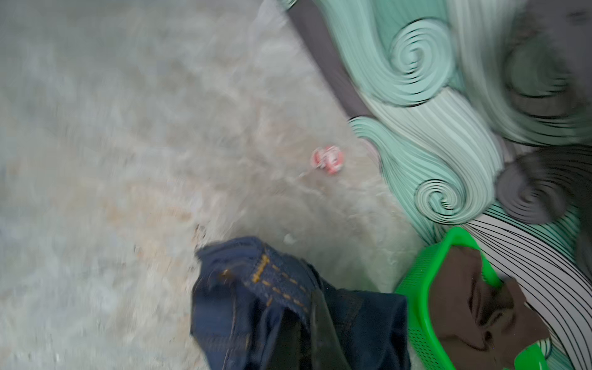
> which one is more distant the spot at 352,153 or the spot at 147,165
the spot at 352,153
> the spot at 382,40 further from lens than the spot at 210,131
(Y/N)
Y
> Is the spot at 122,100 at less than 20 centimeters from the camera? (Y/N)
N
